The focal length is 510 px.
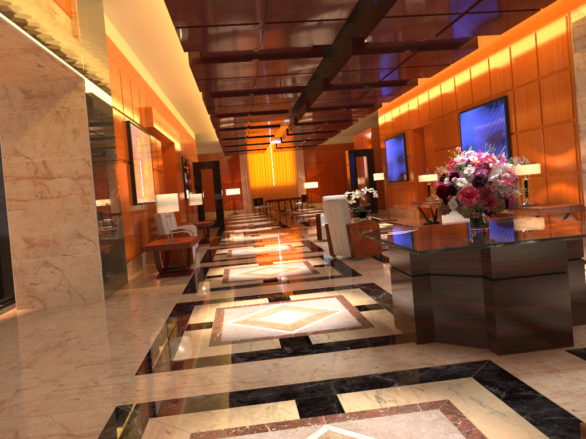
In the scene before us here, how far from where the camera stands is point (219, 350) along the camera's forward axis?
387 centimetres

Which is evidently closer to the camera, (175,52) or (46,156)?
(46,156)

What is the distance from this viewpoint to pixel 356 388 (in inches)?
115

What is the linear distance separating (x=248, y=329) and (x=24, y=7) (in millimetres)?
3473

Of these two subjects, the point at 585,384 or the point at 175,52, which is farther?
the point at 175,52

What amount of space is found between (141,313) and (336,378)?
2.95 metres

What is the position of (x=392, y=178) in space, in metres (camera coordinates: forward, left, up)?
(16.75, -3.28, 0.68)

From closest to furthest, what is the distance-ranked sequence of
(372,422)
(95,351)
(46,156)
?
(372,422) < (95,351) < (46,156)

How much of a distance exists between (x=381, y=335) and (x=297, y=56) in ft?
18.1

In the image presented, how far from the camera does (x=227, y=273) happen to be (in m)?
7.62

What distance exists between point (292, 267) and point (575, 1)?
225 inches

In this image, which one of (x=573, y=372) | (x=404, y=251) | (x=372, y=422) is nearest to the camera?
(x=372, y=422)

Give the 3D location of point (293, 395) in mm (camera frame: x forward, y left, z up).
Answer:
(2907, -2, -1125)

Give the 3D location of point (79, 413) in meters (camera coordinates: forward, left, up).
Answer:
(2.90, 1.22, -1.23)

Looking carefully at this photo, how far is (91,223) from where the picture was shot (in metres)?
6.21

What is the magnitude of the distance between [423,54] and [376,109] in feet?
19.9

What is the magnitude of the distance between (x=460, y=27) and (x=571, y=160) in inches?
107

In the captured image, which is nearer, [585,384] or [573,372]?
[585,384]

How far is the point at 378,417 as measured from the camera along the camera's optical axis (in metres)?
2.54

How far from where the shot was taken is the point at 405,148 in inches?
601

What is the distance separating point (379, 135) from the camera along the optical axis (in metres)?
21.6

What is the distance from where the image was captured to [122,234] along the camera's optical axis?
24.5 feet

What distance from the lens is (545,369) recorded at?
297 centimetres
